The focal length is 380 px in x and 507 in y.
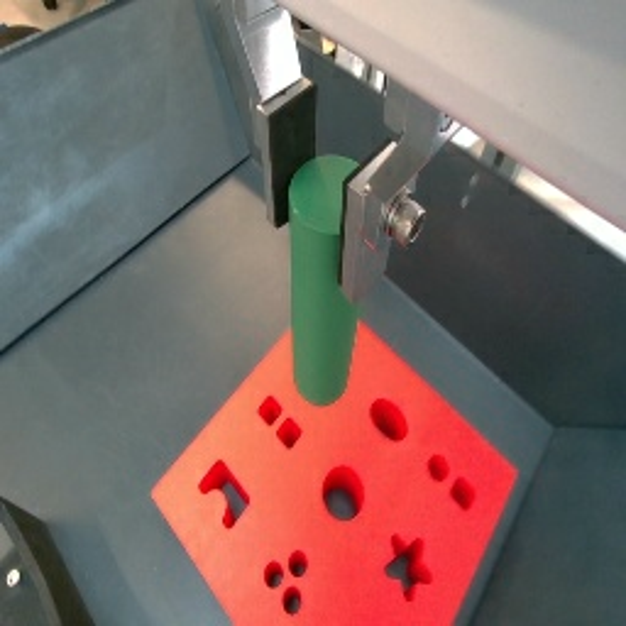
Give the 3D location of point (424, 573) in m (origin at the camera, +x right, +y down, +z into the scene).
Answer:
(0.097, 0.161, 0.311)

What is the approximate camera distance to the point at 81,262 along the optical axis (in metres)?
0.475

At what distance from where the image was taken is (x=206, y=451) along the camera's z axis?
1.124ft

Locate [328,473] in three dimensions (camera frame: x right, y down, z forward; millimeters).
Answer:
(20, 107, 338)

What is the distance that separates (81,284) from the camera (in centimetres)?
47.4

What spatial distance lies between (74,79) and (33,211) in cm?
13.4

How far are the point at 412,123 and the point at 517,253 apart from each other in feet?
1.023

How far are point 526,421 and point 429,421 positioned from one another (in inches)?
5.43

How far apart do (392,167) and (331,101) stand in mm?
372

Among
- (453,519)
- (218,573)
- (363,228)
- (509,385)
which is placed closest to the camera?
(363,228)

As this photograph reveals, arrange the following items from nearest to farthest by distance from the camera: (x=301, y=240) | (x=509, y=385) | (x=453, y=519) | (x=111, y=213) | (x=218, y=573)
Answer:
(x=301, y=240)
(x=218, y=573)
(x=453, y=519)
(x=509, y=385)
(x=111, y=213)

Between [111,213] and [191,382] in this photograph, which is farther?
[111,213]

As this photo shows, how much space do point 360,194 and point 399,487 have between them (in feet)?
0.882

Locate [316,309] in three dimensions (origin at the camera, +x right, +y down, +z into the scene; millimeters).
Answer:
(5, -1, 165)

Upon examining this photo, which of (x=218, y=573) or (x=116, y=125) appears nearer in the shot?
(x=218, y=573)

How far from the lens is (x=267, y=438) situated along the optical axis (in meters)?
0.349

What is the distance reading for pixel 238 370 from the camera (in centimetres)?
43.4

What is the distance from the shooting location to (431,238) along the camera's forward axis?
42.6cm

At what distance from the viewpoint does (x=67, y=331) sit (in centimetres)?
45.2

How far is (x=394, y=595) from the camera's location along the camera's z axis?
29.5 centimetres

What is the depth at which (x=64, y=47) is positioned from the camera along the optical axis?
0.464 metres

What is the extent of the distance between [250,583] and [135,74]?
1.594 feet

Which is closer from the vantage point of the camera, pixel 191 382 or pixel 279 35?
pixel 279 35
